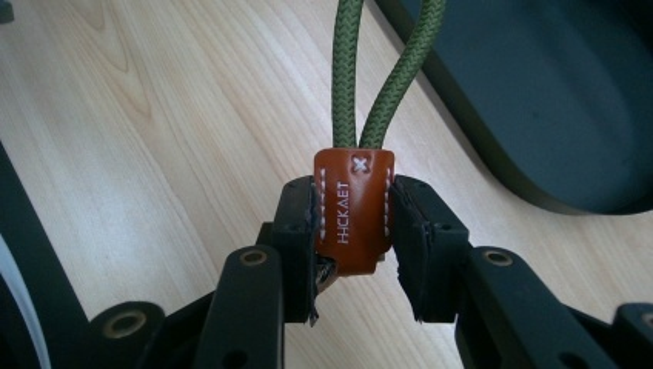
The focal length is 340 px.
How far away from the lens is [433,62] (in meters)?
0.226

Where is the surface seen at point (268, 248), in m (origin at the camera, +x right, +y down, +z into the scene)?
(-0.013, 0.014, 0.074)

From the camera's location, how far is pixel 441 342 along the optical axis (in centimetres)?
21.7

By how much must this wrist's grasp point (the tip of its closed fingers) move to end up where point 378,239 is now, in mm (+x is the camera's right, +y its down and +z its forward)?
(6, 7, -16)

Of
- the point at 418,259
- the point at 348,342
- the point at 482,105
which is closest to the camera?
the point at 418,259

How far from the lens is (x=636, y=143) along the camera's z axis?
23.2 centimetres

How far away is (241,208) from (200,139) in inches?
2.26

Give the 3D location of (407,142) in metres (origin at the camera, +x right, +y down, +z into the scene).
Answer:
(0.058, -0.030, 0.234)

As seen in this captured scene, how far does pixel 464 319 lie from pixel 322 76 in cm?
20.2

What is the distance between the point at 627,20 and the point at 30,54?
439 millimetres

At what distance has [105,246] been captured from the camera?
0.740 ft

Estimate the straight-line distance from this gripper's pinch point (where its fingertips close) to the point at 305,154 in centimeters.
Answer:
12.7

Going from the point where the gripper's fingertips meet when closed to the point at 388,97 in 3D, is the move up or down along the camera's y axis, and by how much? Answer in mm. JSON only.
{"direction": "up", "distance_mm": 33}

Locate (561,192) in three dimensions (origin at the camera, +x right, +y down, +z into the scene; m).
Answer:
(0.162, 0.005, 0.227)

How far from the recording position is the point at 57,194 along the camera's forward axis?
9.07 inches

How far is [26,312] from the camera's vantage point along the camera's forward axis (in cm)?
22.2

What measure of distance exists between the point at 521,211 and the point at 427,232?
0.615 ft

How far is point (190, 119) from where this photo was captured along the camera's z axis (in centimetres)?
23.7

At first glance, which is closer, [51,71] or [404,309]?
[404,309]

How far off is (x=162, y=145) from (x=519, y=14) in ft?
0.911

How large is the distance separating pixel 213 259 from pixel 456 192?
17.1 cm

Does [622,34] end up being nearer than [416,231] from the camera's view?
No

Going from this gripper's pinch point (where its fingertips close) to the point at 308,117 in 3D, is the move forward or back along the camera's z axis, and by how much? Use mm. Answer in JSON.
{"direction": "forward", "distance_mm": 124}

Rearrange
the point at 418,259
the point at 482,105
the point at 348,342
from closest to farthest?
the point at 418,259 < the point at 348,342 < the point at 482,105

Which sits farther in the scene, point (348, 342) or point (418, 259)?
point (348, 342)

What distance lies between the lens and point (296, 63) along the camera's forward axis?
242mm

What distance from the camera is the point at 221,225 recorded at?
227mm
